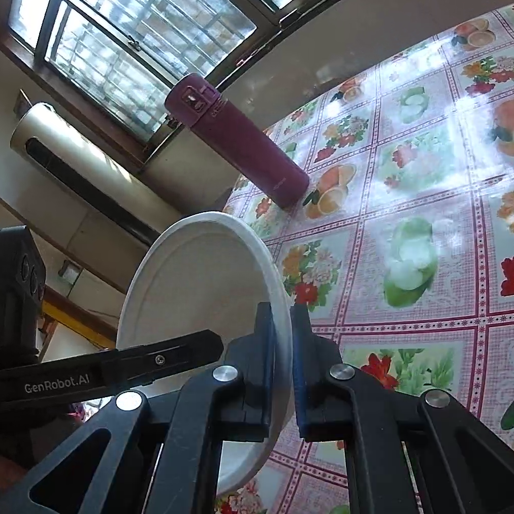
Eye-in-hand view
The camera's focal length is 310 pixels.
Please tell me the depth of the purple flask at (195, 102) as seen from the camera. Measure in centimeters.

Approximately 34.3 centimeters.

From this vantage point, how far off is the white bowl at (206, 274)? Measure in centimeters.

Approximately 18.5 centimeters.

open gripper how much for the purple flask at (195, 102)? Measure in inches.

Approximately 2.3 inches.

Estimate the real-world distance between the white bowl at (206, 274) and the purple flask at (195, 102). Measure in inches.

Approximately 9.6 inches.

